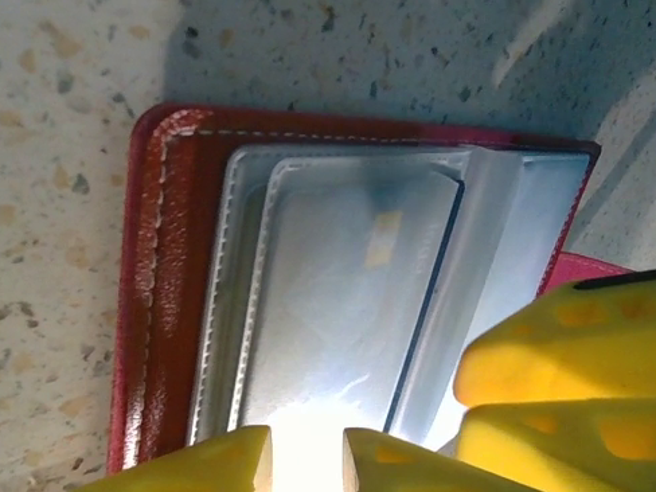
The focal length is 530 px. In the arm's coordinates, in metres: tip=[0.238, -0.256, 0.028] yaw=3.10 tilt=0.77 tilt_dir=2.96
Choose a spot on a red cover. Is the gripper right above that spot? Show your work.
Red cover: pixel (182, 148)
Where the gripper would land: (265, 418)
Error right in the image ≈ -0.008 m
Error up in the image ≈ 0.056 m
Image right, in the arm's axes = (cos(yaw), sin(yaw)) = (cos(3.10), sin(3.10)) = (-0.999, 0.042)
Image up, in the arm's axes = (-sin(yaw), cos(yaw)) = (-0.042, -0.999)
Move = error right * image right + error up * image up = -0.008 * (-0.999, 0.042) + 0.056 * (-0.042, -0.999) = (0.006, -0.056) m
Goal = tip + move = (0.238, -0.256) + (0.006, -0.056) = (0.244, -0.312) m
Length of the move = sqrt(0.006^2 + (-0.056)^2) = 0.056 m
Lined up (within 0.02 m)? 0.056 >= 0.02, so no
